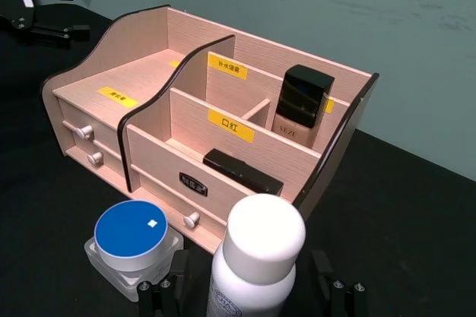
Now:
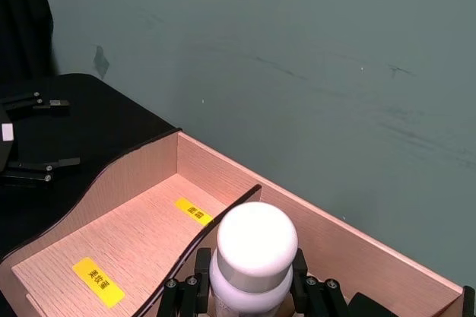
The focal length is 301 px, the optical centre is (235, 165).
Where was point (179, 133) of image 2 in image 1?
[168, 8]
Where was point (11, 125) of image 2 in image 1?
out of view
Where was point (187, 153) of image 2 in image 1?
[176, 25]
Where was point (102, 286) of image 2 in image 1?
[121, 99]
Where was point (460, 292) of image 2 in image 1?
[370, 76]
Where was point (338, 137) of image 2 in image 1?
[299, 20]
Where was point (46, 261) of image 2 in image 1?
[77, 88]
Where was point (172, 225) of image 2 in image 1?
[168, 73]
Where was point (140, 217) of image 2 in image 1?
[142, 69]
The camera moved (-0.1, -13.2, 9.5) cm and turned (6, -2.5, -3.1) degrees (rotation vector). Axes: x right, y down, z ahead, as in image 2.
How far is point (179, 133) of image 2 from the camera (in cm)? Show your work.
Same point in image 1: (168, 8)
Lens distortion: small
With the camera's turn undone = (168, 8) rotated by (-6, 2.5, 3.1) degrees = (192, 44)
Disparity in y = 44 - 133 = -89 px
Pixels from centre = 44 - 165 = -121 px
Depth = (focal length * move down - pixels from centre * move ahead) / disparity = (301 * (-13.2) - (-121) * 9.5) / (-89) = (-3973.2 - (-1149.5)) / (-89) = -2823.7 / (-89) = 31.7 cm
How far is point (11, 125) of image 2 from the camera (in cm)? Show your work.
Same point in image 1: out of view, so can't triangulate
Depth: about 28.2 cm
